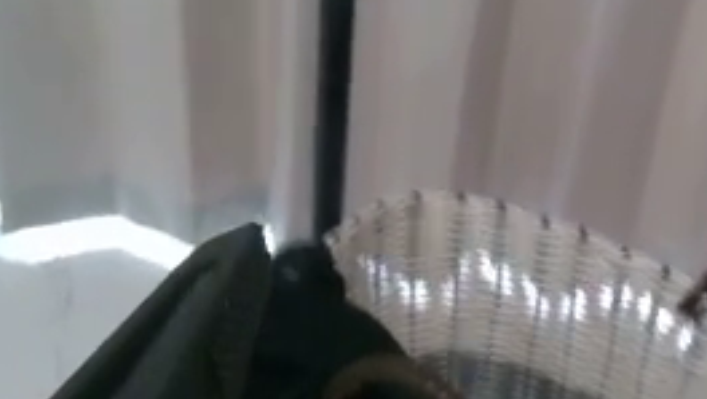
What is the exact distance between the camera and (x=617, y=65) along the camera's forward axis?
1051 millimetres

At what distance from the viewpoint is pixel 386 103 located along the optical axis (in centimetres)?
113.2

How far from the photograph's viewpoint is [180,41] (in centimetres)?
114.8

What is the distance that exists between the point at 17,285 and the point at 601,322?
852mm

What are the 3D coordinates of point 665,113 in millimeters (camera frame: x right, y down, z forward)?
(399, -113, 1075)

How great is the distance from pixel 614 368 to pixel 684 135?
0.517 m

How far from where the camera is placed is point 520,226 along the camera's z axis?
68.2 centimetres

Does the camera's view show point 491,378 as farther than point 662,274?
Yes

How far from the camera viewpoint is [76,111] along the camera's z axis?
1.244 meters

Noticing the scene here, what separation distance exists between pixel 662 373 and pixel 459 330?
7.10 inches

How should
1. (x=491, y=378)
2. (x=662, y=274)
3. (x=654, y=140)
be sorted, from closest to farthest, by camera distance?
(x=662, y=274), (x=491, y=378), (x=654, y=140)

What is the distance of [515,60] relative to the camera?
1081mm

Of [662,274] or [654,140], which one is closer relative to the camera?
[662,274]

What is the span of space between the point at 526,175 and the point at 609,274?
1.706ft

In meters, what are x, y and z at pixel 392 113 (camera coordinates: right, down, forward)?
(0.053, -0.109, 1.134)

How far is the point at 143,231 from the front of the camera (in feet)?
4.234

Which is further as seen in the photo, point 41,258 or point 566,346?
point 41,258

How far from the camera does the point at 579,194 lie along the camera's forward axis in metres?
1.136

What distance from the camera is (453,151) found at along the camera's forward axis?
112.7 centimetres

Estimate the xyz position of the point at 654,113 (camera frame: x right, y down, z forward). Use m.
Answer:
(0.384, -0.113, 1.075)

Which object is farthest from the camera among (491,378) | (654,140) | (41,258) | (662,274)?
(41,258)

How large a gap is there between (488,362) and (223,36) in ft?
1.977

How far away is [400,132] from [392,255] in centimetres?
47.4
